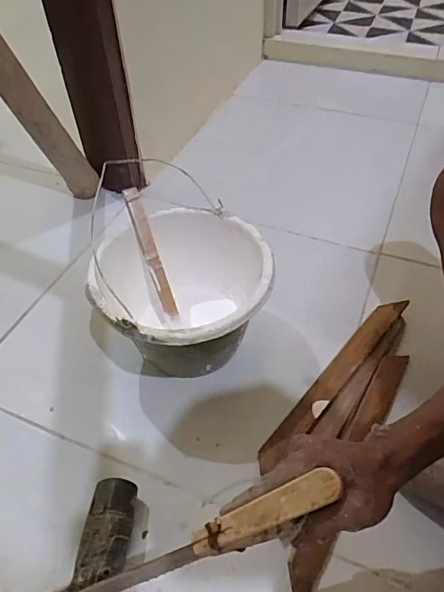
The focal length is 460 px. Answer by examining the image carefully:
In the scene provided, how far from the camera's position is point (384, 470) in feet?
1.25

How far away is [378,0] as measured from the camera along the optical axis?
1.52m

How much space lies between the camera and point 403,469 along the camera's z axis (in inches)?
15.08

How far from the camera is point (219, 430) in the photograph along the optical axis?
0.60 meters

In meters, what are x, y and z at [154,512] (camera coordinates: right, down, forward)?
(-0.078, 0.251, 0.531)

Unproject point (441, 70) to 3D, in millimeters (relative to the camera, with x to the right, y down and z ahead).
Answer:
(567, -583, 1183)

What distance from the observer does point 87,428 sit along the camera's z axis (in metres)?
0.60

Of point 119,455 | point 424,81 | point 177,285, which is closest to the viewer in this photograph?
point 119,455

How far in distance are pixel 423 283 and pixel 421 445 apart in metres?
0.46

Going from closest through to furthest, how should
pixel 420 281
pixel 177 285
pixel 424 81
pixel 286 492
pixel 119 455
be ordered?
pixel 286 492 → pixel 119 455 → pixel 177 285 → pixel 420 281 → pixel 424 81

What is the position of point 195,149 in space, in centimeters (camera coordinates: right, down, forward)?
(-6.6, -36.1, 112.9)

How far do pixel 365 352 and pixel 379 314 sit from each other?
0.08 m

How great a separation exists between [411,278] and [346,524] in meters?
0.53

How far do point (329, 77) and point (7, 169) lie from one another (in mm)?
856

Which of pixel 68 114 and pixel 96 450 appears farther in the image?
pixel 68 114

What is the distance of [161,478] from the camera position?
557 millimetres

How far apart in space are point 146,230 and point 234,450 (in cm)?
31.9

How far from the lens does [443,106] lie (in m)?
1.11

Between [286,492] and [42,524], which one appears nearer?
[286,492]

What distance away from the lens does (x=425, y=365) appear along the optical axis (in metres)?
0.78

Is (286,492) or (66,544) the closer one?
(286,492)

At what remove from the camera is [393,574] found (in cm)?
48.0

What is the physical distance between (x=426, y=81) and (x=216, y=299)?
0.92 m
